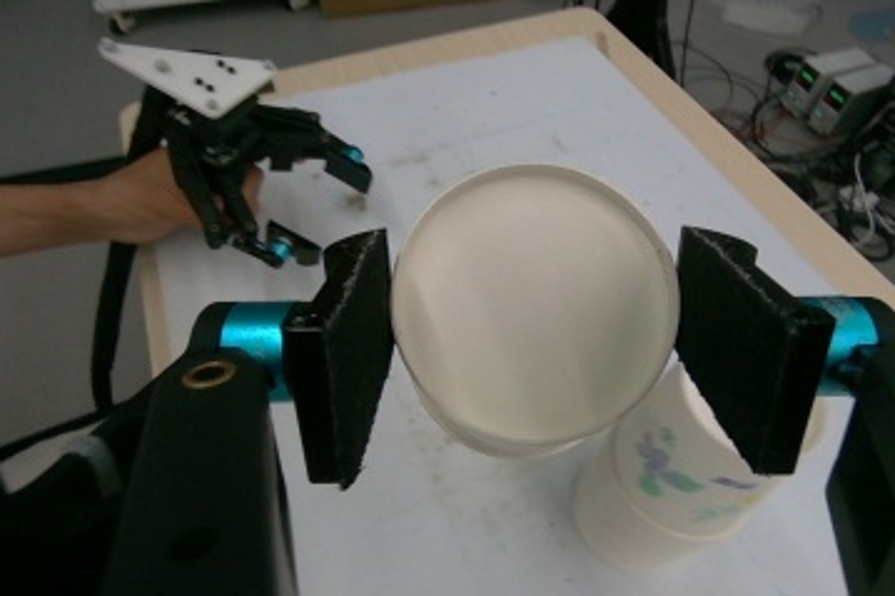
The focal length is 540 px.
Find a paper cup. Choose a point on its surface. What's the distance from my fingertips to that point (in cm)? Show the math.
Where the fingertips would meet: pixel (533, 330), depth ≈ 11.2 cm
Paper cup: pixel (537, 283), depth ≈ 10.5 cm
Forward = object depth − fingertip depth = 10.5 − 11.2 = -0.7 cm
Right of the fingertips ≈ 0.0 cm
Down from the fingertips ≈ -1.0 cm
Total distance = √(forward² + right² + down²) = √((-0.7)² + 0.0² + (-1.0)²) = 1.2 cm
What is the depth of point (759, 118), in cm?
169.6
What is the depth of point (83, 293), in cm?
119.2
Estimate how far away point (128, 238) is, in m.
0.402
